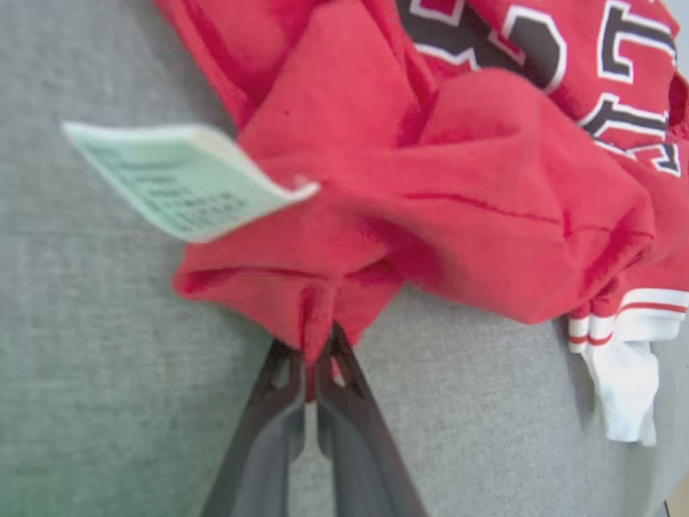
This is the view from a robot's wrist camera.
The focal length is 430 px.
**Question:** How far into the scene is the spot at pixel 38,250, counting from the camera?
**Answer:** 7.0 centimeters

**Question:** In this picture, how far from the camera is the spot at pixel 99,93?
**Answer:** 8.3 centimeters

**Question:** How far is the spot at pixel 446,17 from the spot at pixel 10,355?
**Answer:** 14.3 centimeters

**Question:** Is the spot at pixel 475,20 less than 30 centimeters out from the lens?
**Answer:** yes

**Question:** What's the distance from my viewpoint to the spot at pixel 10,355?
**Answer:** 6.3 centimeters

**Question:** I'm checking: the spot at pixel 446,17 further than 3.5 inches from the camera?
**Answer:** yes

